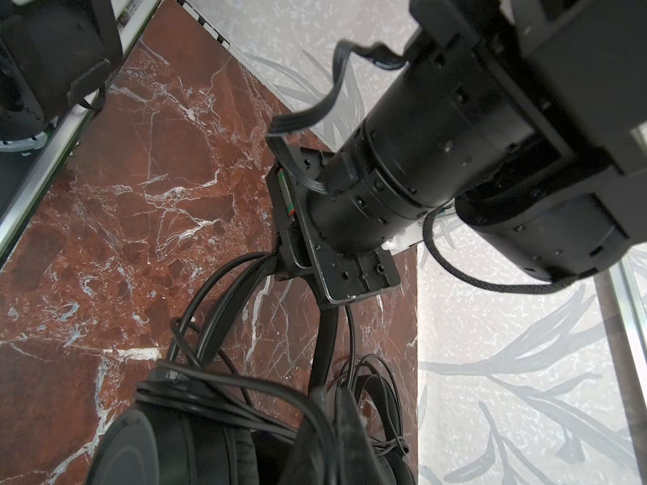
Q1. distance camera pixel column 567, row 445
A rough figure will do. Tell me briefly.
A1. The estimated depth of pixel column 567, row 445 from the camera is 19 inches.

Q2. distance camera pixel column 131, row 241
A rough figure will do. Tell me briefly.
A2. The estimated depth of pixel column 131, row 241 from the camera is 11 inches.

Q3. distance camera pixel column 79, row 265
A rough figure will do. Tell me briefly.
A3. The estimated depth of pixel column 79, row 265 from the camera is 10 inches.

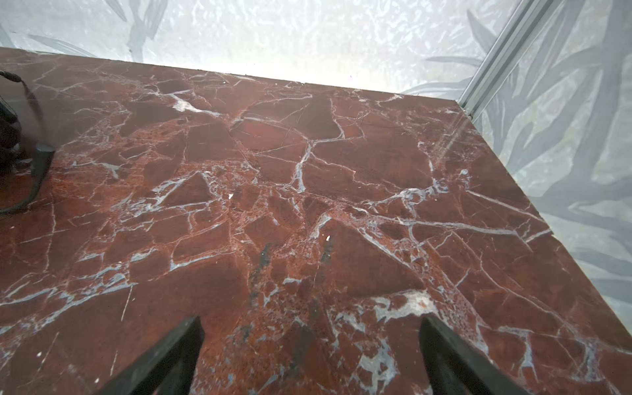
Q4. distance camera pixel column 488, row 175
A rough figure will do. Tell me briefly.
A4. The estimated depth of pixel column 488, row 175 from the camera is 11 inches.

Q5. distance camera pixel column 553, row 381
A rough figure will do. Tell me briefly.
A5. The estimated depth of pixel column 553, row 381 from the camera is 6 inches.

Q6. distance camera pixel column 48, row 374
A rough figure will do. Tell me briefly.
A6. The estimated depth of pixel column 48, row 374 from the camera is 5 inches.

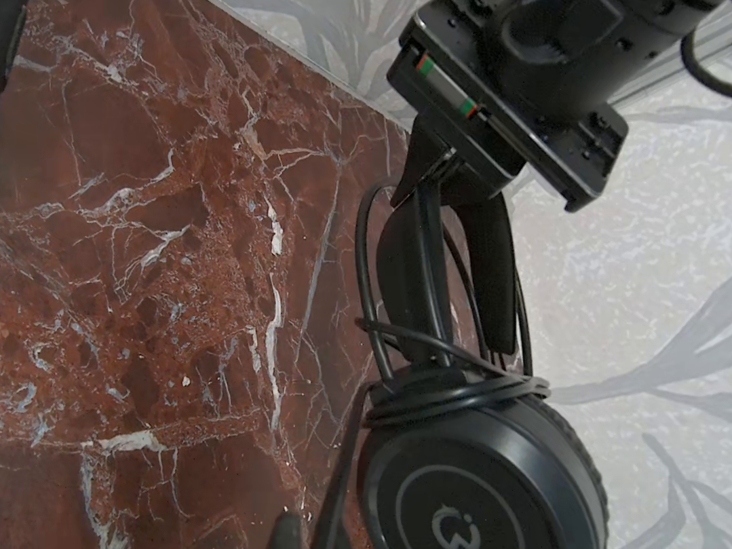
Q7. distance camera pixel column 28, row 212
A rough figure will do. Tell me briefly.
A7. The estimated depth of pixel column 28, row 212 from the camera is 11 inches.

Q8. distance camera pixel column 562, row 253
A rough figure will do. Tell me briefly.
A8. The estimated depth of pixel column 562, row 253 from the camera is 31 inches.

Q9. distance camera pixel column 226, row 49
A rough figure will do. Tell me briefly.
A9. The estimated depth of pixel column 226, row 49 from the camera is 17 inches.

